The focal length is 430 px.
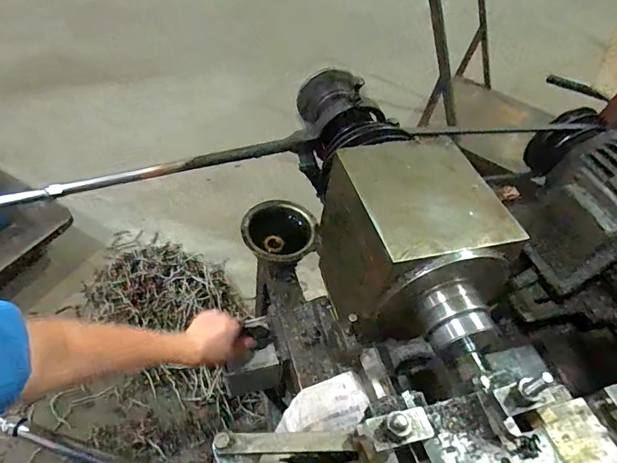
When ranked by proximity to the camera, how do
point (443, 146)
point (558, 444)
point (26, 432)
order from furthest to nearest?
point (443, 146)
point (558, 444)
point (26, 432)

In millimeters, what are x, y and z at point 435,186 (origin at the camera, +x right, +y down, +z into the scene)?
(144, -51, 504)

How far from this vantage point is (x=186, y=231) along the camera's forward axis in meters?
1.769

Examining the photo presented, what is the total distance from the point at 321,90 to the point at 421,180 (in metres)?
0.267

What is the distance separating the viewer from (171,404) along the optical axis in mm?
1281

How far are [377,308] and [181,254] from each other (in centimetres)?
113.3

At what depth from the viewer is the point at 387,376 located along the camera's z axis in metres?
0.533

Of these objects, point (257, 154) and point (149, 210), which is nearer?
point (257, 154)

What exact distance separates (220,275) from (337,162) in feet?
3.436

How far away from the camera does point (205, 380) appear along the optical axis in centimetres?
130.2

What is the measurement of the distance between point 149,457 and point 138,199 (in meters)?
1.064

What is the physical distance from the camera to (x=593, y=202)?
57.4cm

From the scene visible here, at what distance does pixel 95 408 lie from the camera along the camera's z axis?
1.237 m

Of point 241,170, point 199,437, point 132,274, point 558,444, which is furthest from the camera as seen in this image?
point 241,170

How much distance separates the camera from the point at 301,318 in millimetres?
717

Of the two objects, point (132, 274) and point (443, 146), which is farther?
point (132, 274)

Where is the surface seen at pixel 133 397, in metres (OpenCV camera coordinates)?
(-0.529, 0.502, 1.268)

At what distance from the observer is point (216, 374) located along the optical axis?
128.9 cm

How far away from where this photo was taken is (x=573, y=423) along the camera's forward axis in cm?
47.7

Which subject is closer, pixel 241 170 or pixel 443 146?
pixel 443 146

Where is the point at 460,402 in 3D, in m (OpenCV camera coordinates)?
(0.148, 0.167, 0.433)

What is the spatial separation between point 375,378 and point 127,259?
50.64 inches

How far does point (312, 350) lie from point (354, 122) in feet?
1.162
